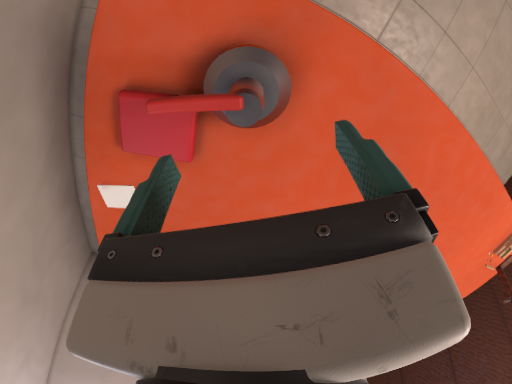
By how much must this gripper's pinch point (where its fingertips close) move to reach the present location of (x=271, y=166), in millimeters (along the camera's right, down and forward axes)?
(26, -11, 203)

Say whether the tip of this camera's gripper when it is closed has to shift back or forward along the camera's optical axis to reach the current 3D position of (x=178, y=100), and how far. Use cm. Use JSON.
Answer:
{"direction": "forward", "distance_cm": 2.9}

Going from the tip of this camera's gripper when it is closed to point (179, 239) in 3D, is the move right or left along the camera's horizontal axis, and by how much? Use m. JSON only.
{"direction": "left", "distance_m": 0.022}

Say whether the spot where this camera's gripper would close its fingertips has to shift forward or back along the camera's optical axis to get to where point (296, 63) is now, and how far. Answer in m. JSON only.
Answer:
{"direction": "forward", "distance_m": 0.100}

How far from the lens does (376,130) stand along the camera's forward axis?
12.01 inches

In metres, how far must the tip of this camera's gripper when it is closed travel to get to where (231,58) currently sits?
0.127

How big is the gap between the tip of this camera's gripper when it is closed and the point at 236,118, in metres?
0.059

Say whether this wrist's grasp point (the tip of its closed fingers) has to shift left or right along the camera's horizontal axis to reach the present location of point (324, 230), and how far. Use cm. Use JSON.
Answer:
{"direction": "right", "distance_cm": 2.1}

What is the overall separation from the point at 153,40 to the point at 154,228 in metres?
0.247

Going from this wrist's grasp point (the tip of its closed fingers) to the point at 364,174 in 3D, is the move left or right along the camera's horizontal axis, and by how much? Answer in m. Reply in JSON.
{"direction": "right", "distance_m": 0.054}

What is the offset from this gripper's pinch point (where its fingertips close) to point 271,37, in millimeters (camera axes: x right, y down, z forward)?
(21, -154, 79)

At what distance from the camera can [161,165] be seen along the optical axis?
14.1 centimetres

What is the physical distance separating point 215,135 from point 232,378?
0.313 meters

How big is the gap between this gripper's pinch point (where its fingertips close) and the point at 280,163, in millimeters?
203

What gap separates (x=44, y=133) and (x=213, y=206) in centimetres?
111.0

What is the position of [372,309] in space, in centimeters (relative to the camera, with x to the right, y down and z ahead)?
(2.4, 2.5, 4.0)

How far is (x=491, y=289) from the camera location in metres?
1.111

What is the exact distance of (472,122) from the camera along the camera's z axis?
94.4 centimetres

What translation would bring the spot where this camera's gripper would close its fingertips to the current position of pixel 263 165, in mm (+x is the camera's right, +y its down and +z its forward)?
(14, -12, 202)

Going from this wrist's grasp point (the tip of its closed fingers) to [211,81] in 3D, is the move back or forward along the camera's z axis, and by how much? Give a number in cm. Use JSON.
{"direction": "forward", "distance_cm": 7.6}
